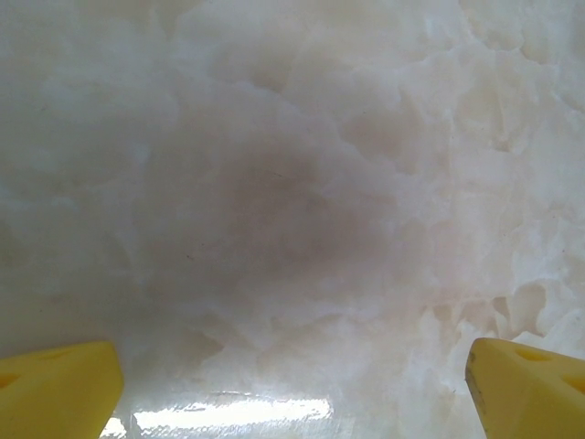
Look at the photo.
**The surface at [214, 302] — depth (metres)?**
0.104m

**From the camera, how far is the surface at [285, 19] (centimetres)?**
10.8cm

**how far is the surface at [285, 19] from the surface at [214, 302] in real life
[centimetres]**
8.7cm

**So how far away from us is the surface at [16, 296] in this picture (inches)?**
3.3in

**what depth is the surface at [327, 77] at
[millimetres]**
115mm

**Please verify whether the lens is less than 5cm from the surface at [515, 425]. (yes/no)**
no

